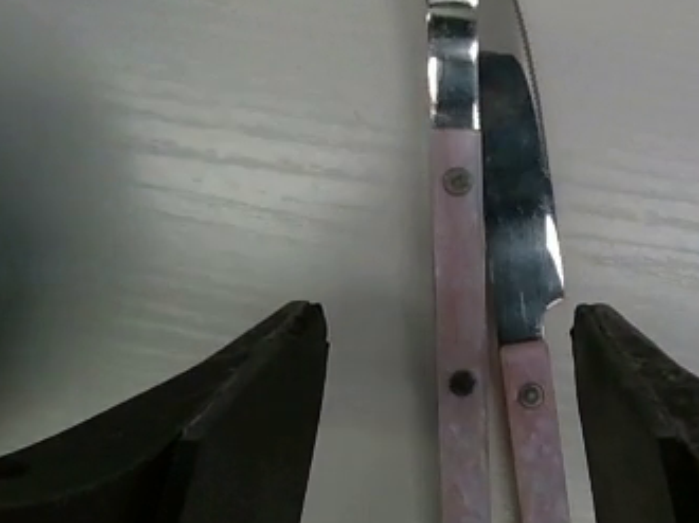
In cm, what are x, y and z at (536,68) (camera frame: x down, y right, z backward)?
(-4.6, 4.5, -19.1)

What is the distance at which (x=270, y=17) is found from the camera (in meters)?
0.19

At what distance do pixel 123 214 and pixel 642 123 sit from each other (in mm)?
123

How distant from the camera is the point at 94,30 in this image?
0.644ft

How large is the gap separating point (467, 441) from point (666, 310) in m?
0.06

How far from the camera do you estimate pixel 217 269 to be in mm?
198

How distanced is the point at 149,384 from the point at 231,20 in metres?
0.09

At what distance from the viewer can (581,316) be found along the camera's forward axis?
0.14 m

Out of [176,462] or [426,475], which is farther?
[426,475]

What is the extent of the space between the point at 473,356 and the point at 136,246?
81mm

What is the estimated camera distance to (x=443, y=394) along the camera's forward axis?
0.628 feet

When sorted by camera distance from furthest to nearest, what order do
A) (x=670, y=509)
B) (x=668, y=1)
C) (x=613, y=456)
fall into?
1. (x=668, y=1)
2. (x=613, y=456)
3. (x=670, y=509)

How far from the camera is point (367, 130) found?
0.19 meters

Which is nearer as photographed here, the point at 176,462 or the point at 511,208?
the point at 176,462

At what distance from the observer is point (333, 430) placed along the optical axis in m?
0.20

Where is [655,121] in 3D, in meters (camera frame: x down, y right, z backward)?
(-0.034, 0.074, -0.190)

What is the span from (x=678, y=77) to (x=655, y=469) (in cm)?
13.6

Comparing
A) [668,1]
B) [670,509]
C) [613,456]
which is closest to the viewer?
[670,509]

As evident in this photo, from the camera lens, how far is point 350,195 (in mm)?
195

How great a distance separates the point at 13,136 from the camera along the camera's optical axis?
0.20 meters

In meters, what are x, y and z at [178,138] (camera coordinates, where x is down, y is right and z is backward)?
(-0.028, -0.038, -0.196)

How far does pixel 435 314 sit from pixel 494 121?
47 millimetres

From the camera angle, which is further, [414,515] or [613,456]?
[414,515]
